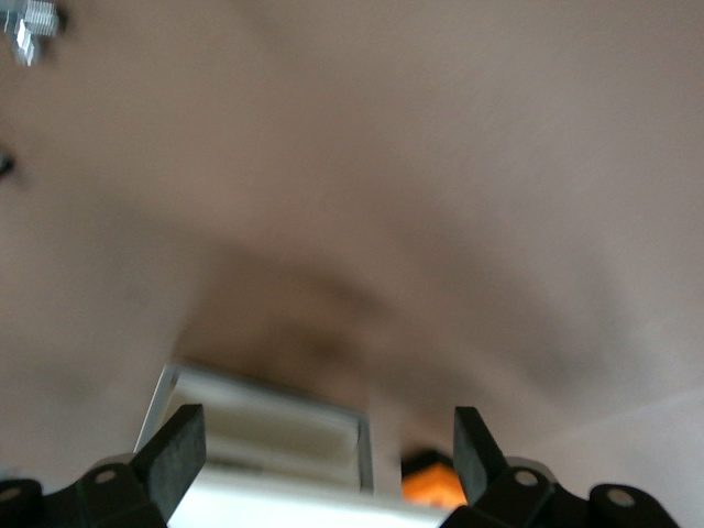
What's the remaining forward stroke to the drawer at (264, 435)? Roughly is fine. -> 39cm.
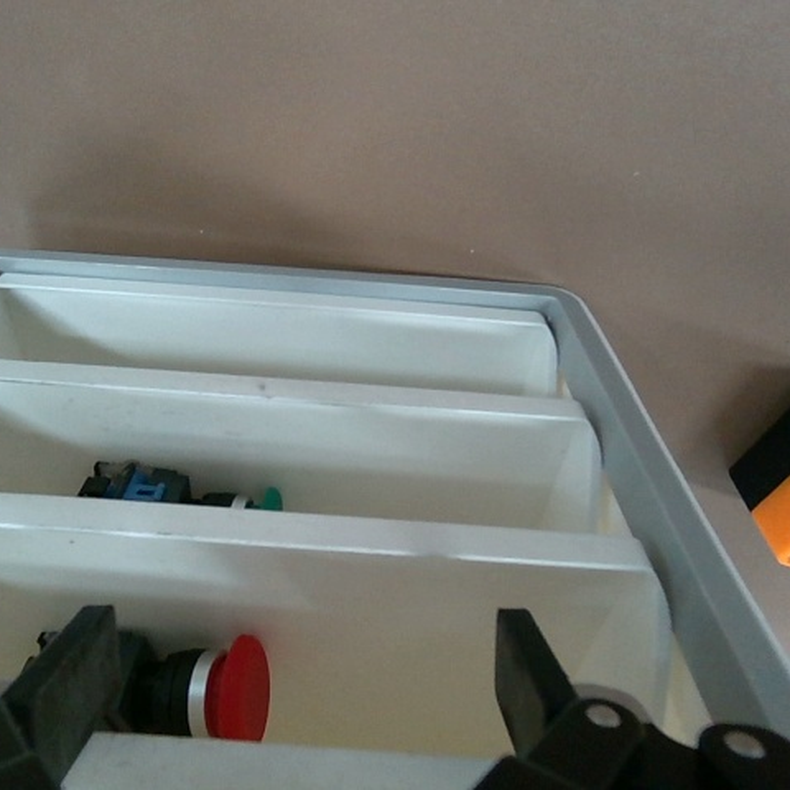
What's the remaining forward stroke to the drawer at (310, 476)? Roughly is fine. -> 10cm.
